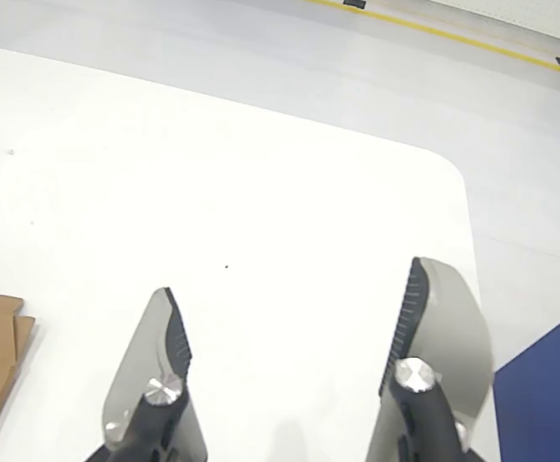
Question: Is the spot at pixel (24, 5) nearer to the camera than the spot at pixel (511, 430), or the other way round?
Answer: spot at pixel (511, 430)

Question: How far apart, point to point, are the spot at pixel (261, 397) and the spot at pixel (472, 22) (centimetres)? Leave out the unit.
Answer: 321.3

Question: I'd like to know the distance between the spot at pixel (543, 425) and the spot at pixel (511, 430). (in centimetres) Leave out the unit.
Answer: 2.5

Question: the depth at the spot at pixel (19, 122) (centimetres)? Leave out the unit.
Answer: 44.0

Question: Is the spot at pixel (472, 22) more than 600 cm from where the picture was taken? (Y/N)
Answer: N

Question: The spot at pixel (190, 226) and the spot at pixel (261, 397): which of them is farther from the lens?
Answer: spot at pixel (190, 226)

Question: Based on this photo, what's the distance between the spot at pixel (19, 122) and the spot at pixel (190, 226) (centimetres)? Leave out the unit.
Answer: 24.1

